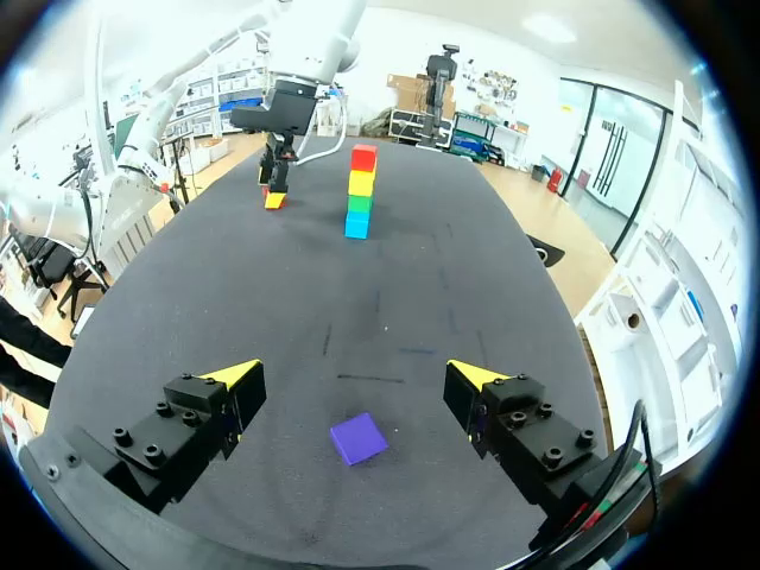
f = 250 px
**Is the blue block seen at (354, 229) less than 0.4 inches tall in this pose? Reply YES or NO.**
NO

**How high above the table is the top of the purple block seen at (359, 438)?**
roughly 1.2 inches

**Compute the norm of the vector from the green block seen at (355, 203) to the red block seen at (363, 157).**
roughly 2.6 inches

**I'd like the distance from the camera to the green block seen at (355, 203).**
roughly 13.0 inches

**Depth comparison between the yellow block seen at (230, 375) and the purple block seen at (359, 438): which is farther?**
the purple block

